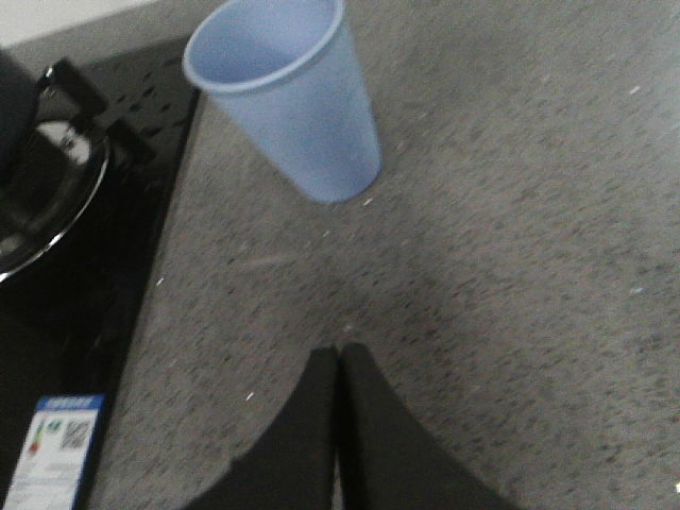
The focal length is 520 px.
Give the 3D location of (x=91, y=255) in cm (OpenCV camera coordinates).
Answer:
(-16.9, 0.8, 35.1)

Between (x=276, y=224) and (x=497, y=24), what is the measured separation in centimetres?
20.4

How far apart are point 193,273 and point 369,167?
0.125m

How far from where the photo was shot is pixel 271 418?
25.3cm

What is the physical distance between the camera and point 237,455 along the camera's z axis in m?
0.249

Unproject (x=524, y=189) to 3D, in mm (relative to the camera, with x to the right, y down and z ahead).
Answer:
(96, -29, 278)

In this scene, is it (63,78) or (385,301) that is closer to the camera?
(385,301)

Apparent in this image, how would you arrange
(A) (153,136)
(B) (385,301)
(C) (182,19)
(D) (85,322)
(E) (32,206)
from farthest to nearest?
(C) (182,19) → (A) (153,136) → (E) (32,206) → (D) (85,322) → (B) (385,301)

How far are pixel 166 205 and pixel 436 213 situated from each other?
0.617 ft

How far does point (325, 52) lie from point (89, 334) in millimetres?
218

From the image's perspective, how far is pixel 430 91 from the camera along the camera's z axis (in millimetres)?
341

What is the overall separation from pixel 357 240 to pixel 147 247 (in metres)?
0.142

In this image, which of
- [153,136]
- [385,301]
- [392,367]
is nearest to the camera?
[392,367]

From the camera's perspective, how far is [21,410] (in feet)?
0.990

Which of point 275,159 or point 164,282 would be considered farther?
point 164,282

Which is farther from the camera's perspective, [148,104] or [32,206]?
[148,104]

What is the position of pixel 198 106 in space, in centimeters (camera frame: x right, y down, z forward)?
(-11.6, -10.9, 41.5)

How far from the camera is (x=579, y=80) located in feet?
1.007

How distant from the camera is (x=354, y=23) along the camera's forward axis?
1.358ft

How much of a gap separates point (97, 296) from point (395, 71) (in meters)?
0.248

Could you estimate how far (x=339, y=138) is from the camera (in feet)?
0.881

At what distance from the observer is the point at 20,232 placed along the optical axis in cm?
36.6

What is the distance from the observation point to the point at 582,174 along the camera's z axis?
272 millimetres
